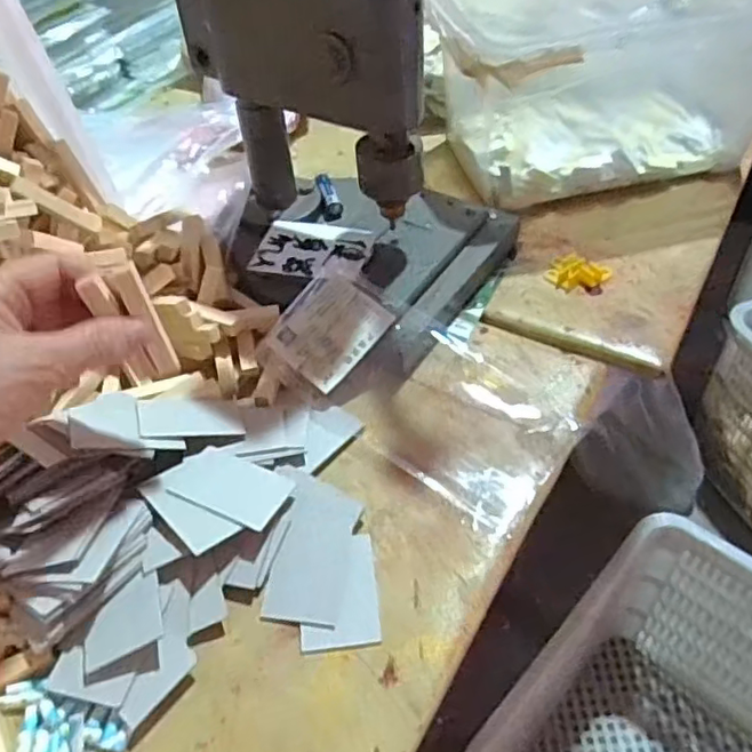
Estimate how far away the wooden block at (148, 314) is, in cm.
34.7
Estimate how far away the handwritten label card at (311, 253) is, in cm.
50.1
